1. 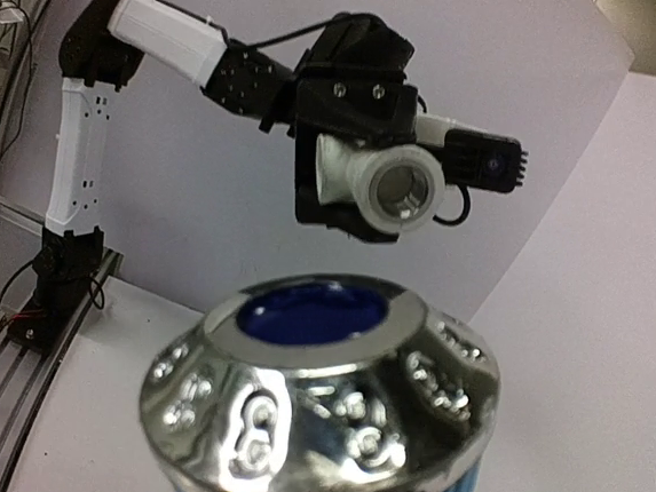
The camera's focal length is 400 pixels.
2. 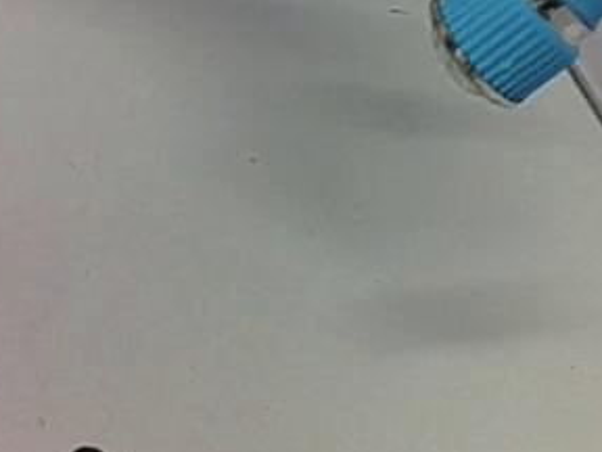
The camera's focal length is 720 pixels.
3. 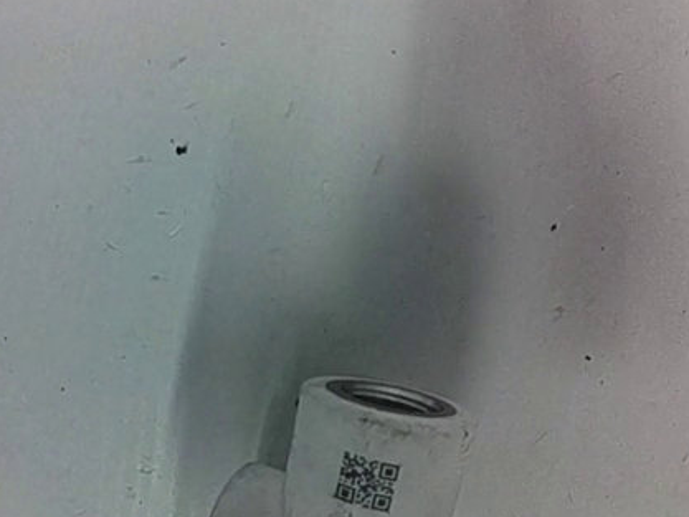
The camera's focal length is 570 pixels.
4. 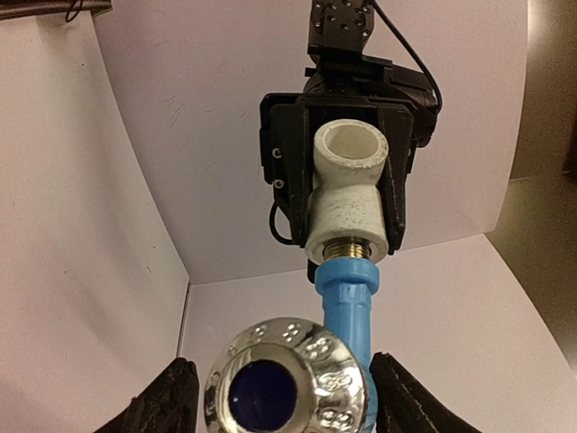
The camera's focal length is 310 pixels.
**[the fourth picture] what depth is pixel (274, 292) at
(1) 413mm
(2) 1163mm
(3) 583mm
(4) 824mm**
(4) 824mm

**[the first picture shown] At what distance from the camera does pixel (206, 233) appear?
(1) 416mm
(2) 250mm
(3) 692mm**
(3) 692mm

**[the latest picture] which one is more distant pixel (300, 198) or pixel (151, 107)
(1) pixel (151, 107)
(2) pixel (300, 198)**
(1) pixel (151, 107)

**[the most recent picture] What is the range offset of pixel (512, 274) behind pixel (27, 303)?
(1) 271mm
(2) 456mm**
(2) 456mm

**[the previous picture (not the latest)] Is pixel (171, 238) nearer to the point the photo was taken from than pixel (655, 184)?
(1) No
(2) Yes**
(1) No

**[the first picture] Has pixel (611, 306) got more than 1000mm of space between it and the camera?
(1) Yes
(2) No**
(2) No

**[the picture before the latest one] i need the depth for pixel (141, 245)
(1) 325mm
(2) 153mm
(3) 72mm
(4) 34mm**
(2) 153mm

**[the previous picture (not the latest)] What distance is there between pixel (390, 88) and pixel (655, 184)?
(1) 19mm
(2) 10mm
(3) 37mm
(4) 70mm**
(4) 70mm

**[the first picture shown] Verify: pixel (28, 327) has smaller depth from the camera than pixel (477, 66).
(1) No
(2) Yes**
(2) Yes

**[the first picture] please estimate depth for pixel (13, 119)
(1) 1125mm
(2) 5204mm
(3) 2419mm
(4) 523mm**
(4) 523mm

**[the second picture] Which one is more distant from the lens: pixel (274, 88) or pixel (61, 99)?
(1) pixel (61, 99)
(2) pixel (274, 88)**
(2) pixel (274, 88)

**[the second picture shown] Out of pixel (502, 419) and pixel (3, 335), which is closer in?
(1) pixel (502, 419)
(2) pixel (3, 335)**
(2) pixel (3, 335)

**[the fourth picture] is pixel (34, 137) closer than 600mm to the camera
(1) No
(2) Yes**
(2) Yes

